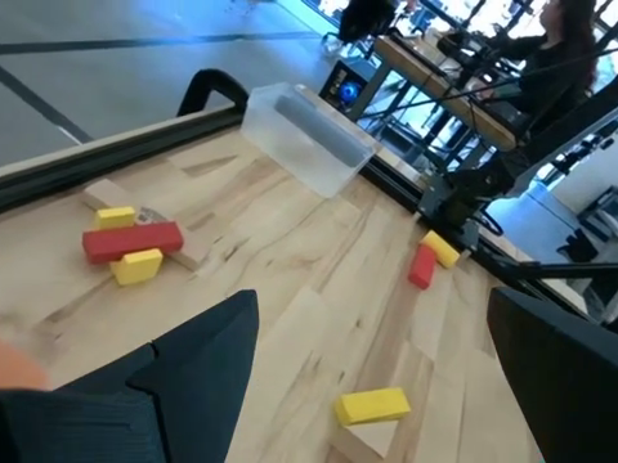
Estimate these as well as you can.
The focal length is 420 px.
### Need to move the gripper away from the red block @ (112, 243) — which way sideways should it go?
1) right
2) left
1) right

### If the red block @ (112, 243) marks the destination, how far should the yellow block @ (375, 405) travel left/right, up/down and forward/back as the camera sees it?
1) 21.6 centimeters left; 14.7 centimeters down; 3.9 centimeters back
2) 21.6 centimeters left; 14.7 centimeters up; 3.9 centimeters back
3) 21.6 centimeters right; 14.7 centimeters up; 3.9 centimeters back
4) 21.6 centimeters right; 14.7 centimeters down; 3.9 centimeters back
2) 21.6 centimeters left; 14.7 centimeters up; 3.9 centimeters back

